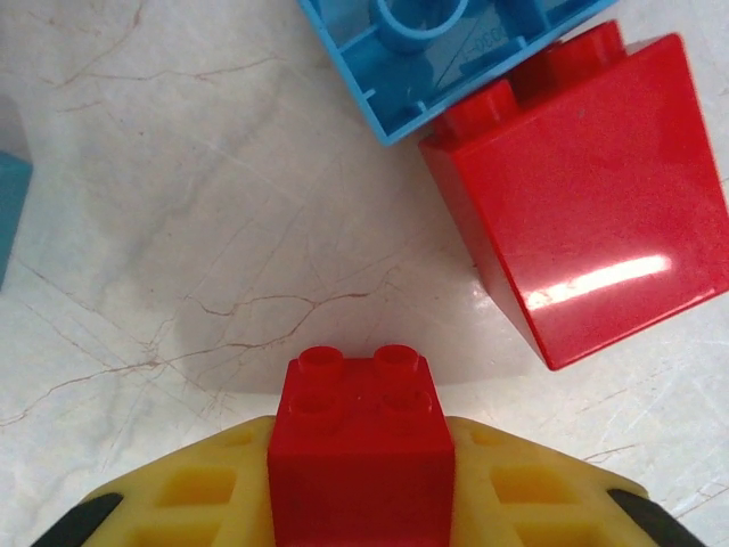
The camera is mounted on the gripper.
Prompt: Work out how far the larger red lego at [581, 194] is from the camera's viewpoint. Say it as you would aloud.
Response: sixty-one millimetres

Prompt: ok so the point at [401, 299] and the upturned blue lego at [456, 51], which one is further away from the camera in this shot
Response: the point at [401, 299]

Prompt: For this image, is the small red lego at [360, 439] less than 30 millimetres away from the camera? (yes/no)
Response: no

